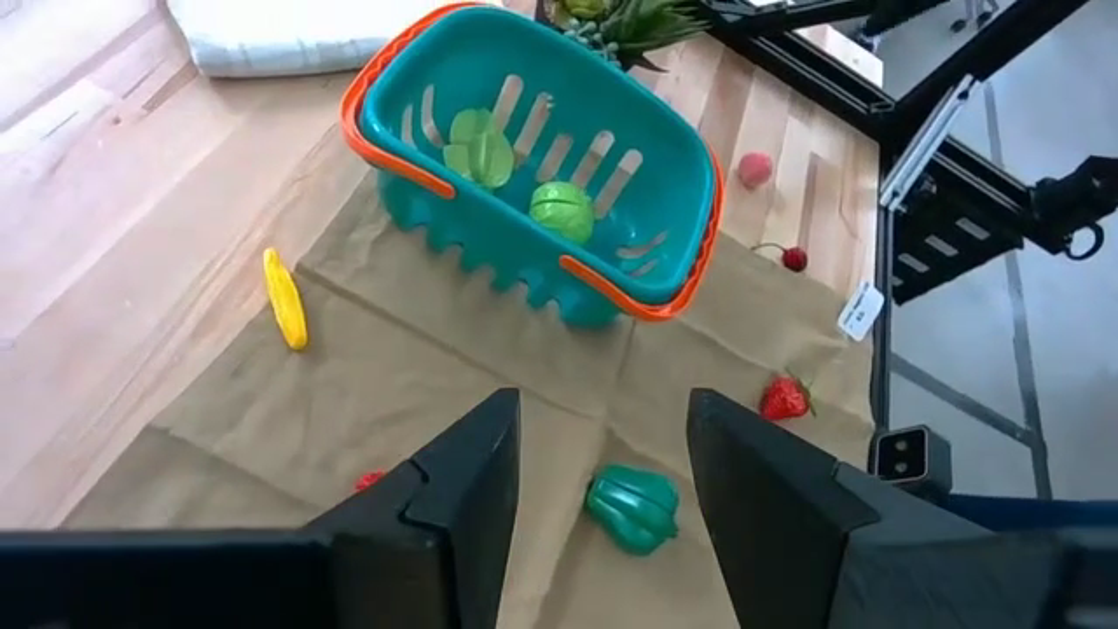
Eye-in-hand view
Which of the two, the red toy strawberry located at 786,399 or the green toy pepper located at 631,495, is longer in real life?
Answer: green toy pepper
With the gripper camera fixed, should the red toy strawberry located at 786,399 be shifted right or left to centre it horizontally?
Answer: left
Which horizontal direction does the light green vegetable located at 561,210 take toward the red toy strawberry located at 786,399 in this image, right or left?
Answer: right
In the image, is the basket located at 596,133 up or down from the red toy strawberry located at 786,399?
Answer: up
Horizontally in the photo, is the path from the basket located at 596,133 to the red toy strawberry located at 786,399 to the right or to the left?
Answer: right
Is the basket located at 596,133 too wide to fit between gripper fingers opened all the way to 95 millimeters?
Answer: yes
